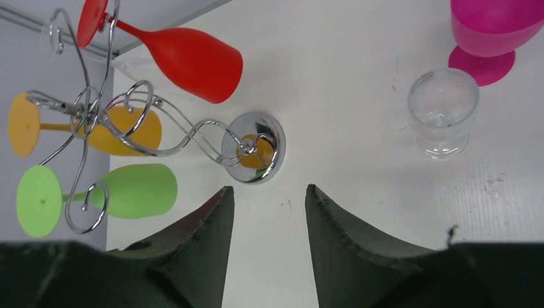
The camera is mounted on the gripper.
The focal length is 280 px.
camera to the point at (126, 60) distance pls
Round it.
86 cm
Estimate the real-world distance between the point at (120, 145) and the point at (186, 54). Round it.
19 cm
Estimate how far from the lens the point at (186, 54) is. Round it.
32 cm
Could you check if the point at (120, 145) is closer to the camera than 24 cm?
Nope
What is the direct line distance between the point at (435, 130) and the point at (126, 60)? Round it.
91 cm
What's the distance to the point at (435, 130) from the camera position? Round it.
22 cm
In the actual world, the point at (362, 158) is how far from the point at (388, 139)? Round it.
5 cm
